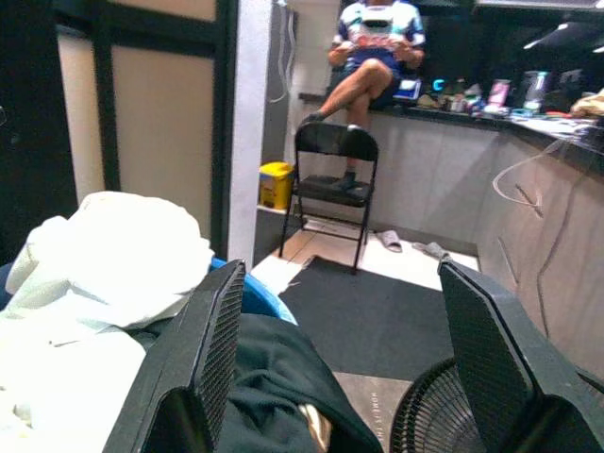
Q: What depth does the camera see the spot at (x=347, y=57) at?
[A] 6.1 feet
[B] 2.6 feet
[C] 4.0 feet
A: [A]
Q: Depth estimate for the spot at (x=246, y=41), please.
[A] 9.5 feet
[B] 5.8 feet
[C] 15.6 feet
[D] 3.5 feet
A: [D]
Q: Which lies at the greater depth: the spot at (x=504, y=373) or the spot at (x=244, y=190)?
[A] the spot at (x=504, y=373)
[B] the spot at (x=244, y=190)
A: [B]
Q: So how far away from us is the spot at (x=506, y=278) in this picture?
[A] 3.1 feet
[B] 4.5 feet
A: [B]
